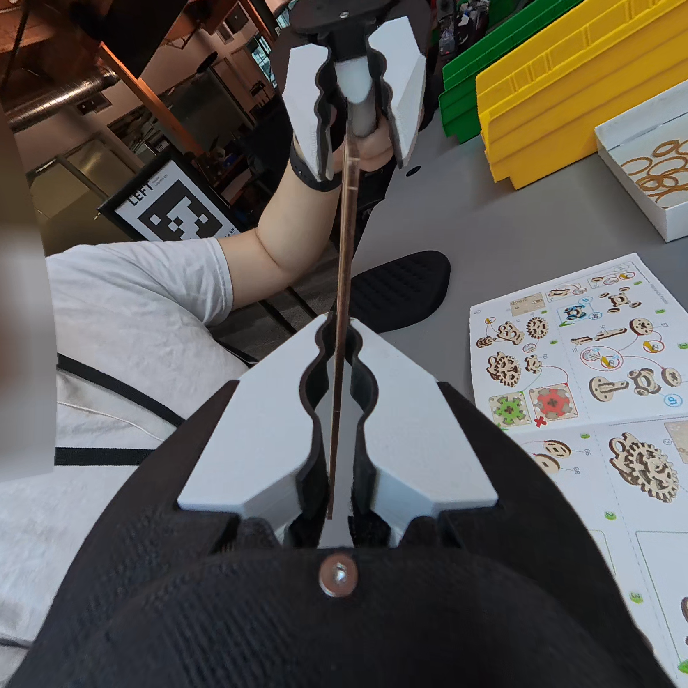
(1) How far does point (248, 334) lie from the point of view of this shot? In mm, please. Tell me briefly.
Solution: Roughly 2567mm.
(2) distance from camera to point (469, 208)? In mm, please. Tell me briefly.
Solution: Approximately 483mm.
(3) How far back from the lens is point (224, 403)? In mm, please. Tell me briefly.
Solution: I'd estimate 88mm.
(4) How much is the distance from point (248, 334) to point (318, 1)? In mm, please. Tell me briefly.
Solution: About 2470mm.
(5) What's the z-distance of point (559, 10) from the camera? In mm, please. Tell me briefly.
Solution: About 631mm from the camera.
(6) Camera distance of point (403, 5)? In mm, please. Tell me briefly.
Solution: 197mm, roughly.
